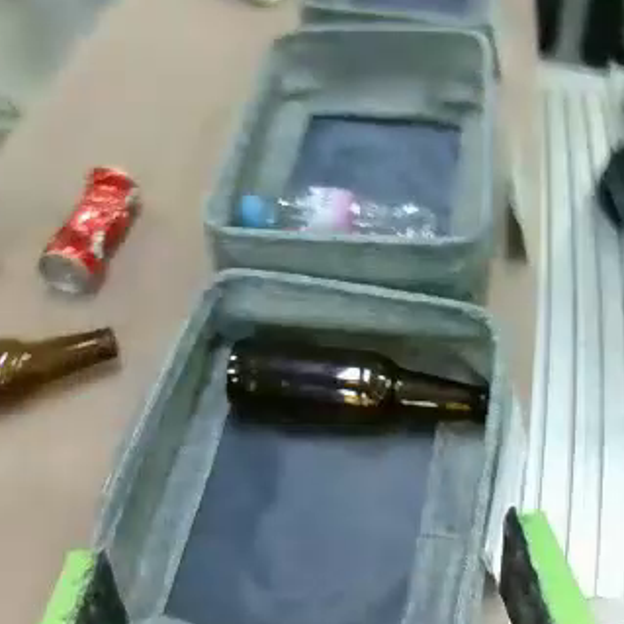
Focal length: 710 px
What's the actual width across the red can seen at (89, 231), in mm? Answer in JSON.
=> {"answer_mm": 55}
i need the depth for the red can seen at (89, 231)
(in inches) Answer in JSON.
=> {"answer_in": 24.1}
